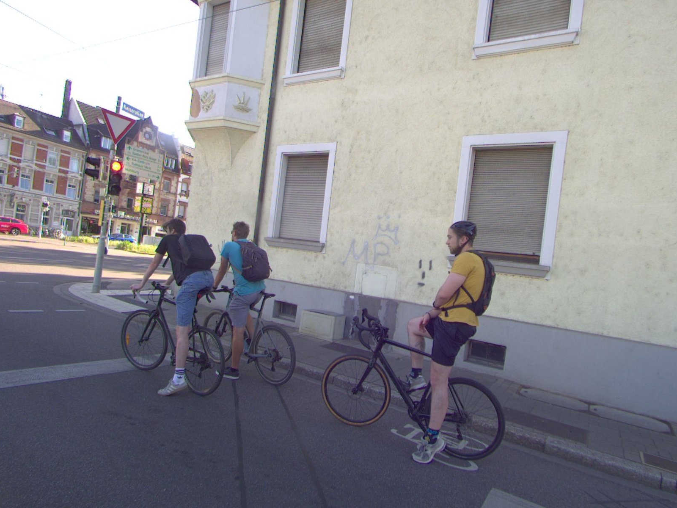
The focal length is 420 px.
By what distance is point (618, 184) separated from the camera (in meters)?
5.62

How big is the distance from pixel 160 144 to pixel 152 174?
62.7 meters

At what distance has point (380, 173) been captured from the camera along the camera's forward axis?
7585mm

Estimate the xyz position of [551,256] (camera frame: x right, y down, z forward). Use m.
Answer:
(3.09, 0.04, 5.98)

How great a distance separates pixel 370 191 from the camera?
7702 mm

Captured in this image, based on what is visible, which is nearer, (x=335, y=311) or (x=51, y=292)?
(x=335, y=311)

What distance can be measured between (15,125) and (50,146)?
381cm

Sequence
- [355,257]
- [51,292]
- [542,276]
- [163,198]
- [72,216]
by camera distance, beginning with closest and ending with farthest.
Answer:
[542,276], [355,257], [51,292], [72,216], [163,198]

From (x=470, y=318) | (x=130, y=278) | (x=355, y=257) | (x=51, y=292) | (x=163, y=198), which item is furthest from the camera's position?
(x=163, y=198)

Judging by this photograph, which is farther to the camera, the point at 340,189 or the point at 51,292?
the point at 51,292

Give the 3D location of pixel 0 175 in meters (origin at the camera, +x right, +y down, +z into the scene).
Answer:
(-38.37, -8.53, 48.67)

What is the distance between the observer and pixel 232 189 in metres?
9.70

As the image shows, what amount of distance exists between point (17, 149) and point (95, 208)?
10.5m

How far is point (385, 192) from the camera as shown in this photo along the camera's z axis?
7526 mm

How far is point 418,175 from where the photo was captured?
7.21m

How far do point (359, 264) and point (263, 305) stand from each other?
296 cm

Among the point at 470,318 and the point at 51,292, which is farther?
the point at 51,292

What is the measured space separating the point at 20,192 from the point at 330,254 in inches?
2216

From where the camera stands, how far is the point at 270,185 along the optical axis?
905 centimetres

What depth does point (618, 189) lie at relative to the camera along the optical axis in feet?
18.5

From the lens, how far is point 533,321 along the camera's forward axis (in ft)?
19.9

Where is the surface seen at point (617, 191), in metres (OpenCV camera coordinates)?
(3.81, -0.82, 5.61)

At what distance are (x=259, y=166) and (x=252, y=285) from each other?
4813 millimetres
